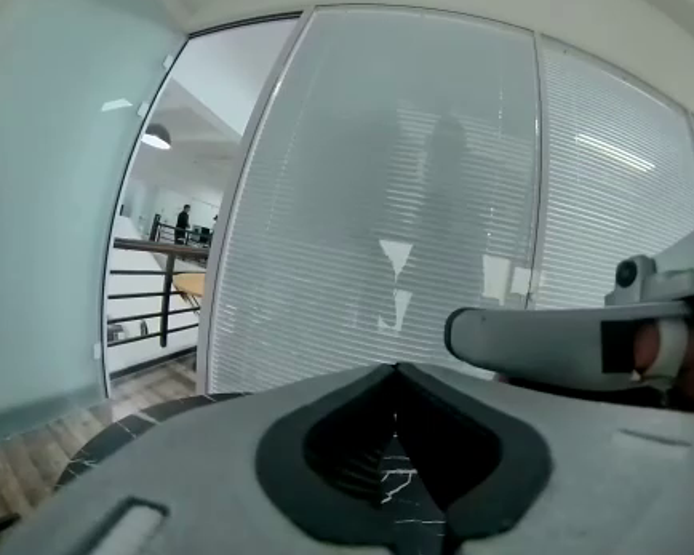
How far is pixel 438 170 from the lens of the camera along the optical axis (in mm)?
711

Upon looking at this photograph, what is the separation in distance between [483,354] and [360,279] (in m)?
0.701

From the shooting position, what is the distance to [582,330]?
0.058m

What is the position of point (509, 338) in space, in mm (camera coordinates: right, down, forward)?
(57, 24, 74)

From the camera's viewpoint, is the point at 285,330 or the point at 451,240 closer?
the point at 451,240

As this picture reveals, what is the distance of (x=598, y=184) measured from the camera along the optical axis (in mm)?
561

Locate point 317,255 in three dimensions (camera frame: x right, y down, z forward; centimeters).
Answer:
(-10.0, -7.4, 81.5)

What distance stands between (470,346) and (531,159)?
915mm

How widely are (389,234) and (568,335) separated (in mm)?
716

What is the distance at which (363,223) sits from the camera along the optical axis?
775 mm

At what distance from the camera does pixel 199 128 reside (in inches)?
83.44

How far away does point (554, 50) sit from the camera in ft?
1.813

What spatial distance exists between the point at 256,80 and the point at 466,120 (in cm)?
166.1

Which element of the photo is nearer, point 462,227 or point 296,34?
point 462,227

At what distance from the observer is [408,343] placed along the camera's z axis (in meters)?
0.748

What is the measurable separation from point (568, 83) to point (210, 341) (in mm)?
1843

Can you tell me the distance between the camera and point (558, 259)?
0.617 m

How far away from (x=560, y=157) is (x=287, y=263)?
1.073 meters

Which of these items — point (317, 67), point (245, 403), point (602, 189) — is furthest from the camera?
point (317, 67)

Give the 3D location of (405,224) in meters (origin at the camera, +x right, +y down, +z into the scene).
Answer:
(0.184, -0.169, 0.743)

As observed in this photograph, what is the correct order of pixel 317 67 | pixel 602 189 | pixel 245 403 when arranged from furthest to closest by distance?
pixel 317 67, pixel 602 189, pixel 245 403

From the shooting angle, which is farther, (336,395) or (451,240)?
(451,240)

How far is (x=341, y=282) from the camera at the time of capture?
797 millimetres
